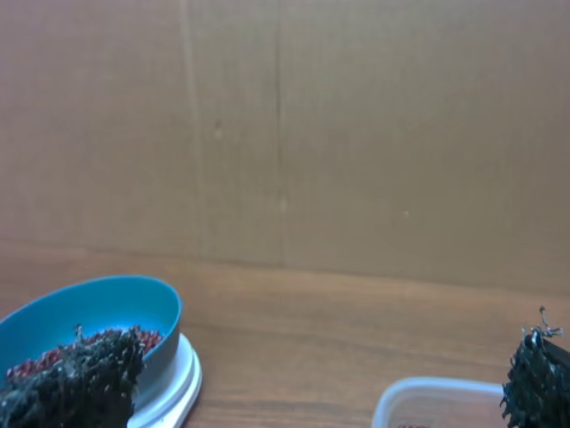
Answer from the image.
Give the along-axis distance from the fingertip plane to the light-blue bowl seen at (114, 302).
[1] 272 mm
[2] 59 mm
[3] 127 mm
[4] 28 mm
1

Quick sanity check: is the white scale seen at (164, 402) closer than 200 mm to the end effector tips?
[1] Yes
[2] No
2

Looking at the image, is the light-blue bowl situated on the gripper's left or right?
[1] right
[2] left
2

